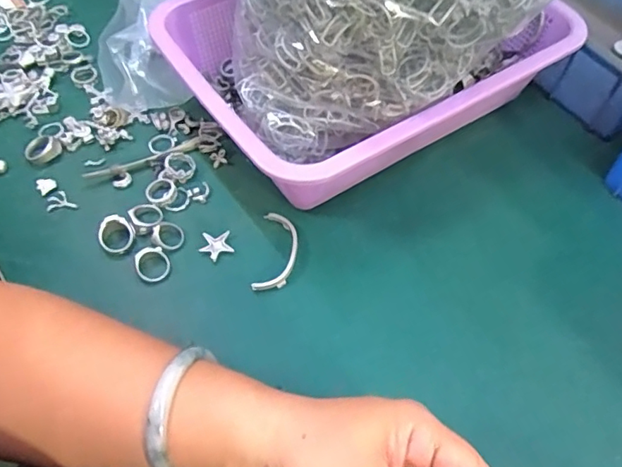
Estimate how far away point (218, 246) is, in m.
0.391
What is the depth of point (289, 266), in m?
0.387
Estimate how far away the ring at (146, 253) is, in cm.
38.1
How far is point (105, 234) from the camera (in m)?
0.384
